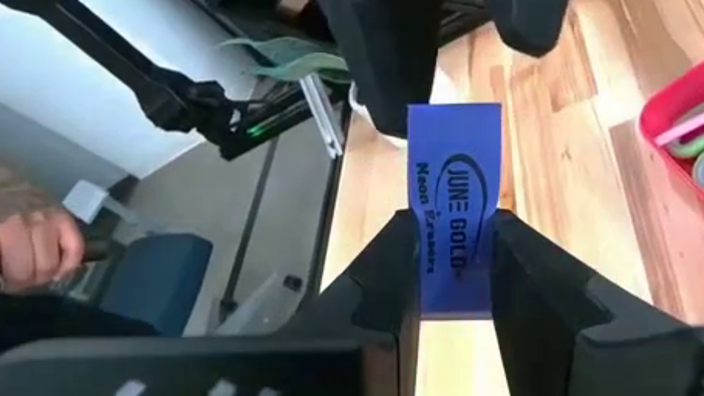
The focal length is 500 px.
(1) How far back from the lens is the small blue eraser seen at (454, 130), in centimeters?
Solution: about 10.2 centimeters
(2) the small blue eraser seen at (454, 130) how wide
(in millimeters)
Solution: about 16 millimeters
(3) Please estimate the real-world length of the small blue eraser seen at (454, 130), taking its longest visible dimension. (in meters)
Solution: about 0.044 meters
